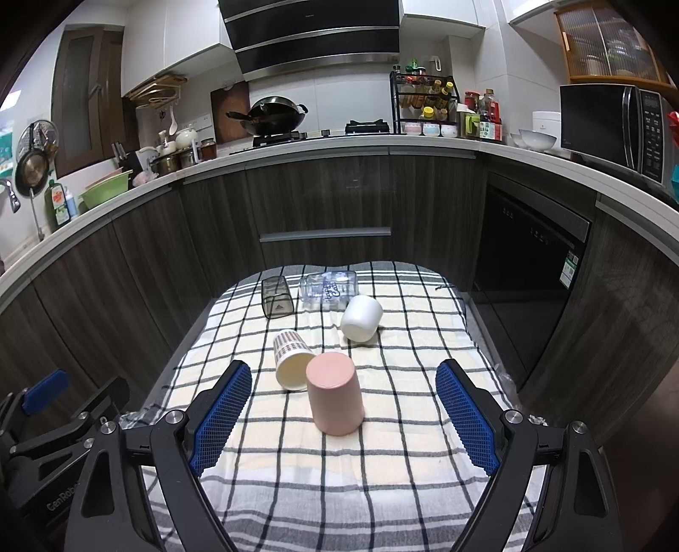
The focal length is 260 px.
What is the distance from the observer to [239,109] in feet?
4.015

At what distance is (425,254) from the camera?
43.94 inches

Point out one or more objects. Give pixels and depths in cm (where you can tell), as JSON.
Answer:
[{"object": "black wok", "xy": [272, 114], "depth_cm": 95.1}, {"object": "spice rack", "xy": [425, 106], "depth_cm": 109.1}, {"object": "microwave", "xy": [615, 123]}]

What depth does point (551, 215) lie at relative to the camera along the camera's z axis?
48.9 centimetres

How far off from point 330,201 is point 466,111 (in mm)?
832

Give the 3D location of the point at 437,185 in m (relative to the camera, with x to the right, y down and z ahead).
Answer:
(0.380, -0.428, 0.936)

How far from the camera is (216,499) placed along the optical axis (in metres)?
0.226

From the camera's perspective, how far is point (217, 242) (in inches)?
45.57

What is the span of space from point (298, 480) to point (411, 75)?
1.520 m

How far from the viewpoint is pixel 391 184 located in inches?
37.70

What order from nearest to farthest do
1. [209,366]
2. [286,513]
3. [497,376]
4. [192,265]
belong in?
[286,513] < [497,376] < [209,366] < [192,265]

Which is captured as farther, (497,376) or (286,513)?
(497,376)

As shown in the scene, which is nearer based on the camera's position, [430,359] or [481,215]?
[430,359]

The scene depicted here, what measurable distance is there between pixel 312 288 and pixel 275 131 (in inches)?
38.53

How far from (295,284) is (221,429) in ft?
1.925

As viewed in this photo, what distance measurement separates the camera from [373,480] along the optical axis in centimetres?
25.8

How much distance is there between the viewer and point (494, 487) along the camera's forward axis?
4.5 centimetres

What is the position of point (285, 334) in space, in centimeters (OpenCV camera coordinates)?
(-9.6, 7.1, 42.4)
